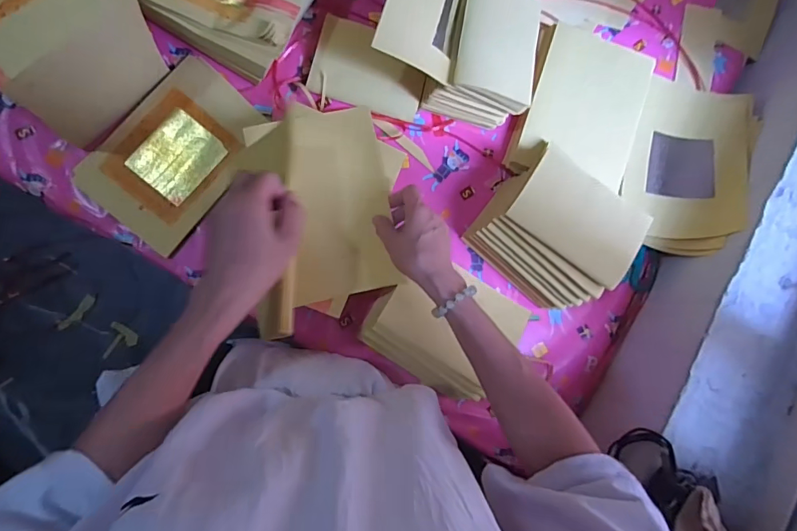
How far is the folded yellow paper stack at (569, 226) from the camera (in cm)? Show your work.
Edges: (496, 188), (620, 282)
Physical size ≈ 21.0 cm
Size in the image = √((620 - 496)² + (282 - 188)²) = 156 px
Focal length ≈ 450 px
Depth = focal length × physical size / size in the image = 450 × 21.0 / 156 = 60.6 cm
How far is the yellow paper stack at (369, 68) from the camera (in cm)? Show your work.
Edges: (314, 52), (424, 88)
Physical size ≈ 16.5 cm
Size in the image = √((424 - 314)² + (88 - 52)²) = 116 px
Depth = focal length × physical size / size in the image = 450 × 16.5 / 116 = 64.0 cm
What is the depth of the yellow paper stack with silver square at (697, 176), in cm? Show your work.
Edges: (686, 85), (686, 256)
Physical size ≈ 24.8 cm
Size in the image = 256 - 85 = 171 px
Depth = focal length × physical size / size in the image = 450 × 24.8 / 171 = 65.3 cm
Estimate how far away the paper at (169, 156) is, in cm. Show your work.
Edges: (239, 93), (115, 219)
Physical size ≈ 24.0 cm
Size in the image = √((239 - 115)² + (219 - 93)²) = 177 px
Depth = focal length × physical size / size in the image = 450 × 24.0 / 177 = 61.0 cm
